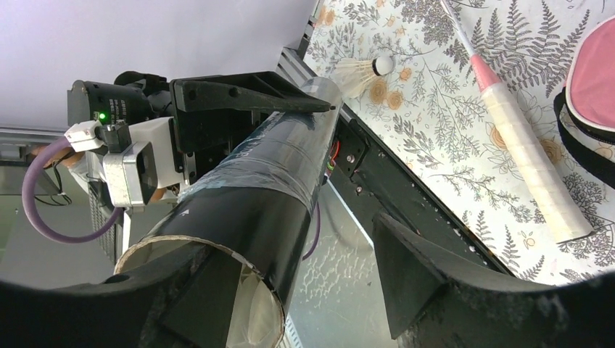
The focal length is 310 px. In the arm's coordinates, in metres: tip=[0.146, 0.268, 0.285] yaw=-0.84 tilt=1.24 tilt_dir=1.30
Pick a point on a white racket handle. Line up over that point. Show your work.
White racket handle: at (568, 225)
Going straight down, the gripper lands at: (308, 216)
Gap right in the picture ≈ 0.017 m
Gap up in the picture ≈ -0.018 m
Picture right, in the arm's axes = (cos(yaw), sin(yaw)) = (cos(-0.84), sin(-0.84)) = (0.667, -0.745)
Picture up, in the arm's axes = (-sin(yaw), cos(yaw)) = (0.745, 0.667)
Move = gap right × picture right + gap up × picture up = 0.017 × (0.667, -0.745) + (-0.018) × (0.745, 0.667) = (-0.002, -0.025) m
Goal = tip + move = (0.146, 0.268) + (-0.002, -0.025) = (0.144, 0.243) m
Distance to move = √((-0.002)² + (-0.025)²) = 0.025 m
Lined up before the move (within 0.02 m)? 0.025 ≥ 0.02, so no
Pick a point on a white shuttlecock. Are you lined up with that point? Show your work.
White shuttlecock: at (355, 74)
Going straight down, the gripper lands at: (308, 216)
Gap right in the picture ≈ -0.237 m (as if seen from straight overhead; perspective puts the point's pixel right of the landing spot)
Gap up in the picture ≈ 0.194 m
Picture right, in the arm's axes = (cos(yaw), sin(yaw)) = (cos(-0.84), sin(-0.84)) = (0.667, -0.745)
Picture up, in the arm's axes = (-sin(yaw), cos(yaw)) = (0.745, 0.667)
Move = gap right × picture right + gap up × picture up = -0.237 × (0.667, -0.745) + 0.194 × (0.745, 0.667) = (-0.014, 0.306) m
Goal = tip + move = (0.146, 0.268) + (-0.014, 0.306) = (0.132, 0.574) m
Distance to move = √((-0.014)² + 0.306²) = 0.306 m
Lined up (within 0.02 m)? 0.306 ≥ 0.02, so no
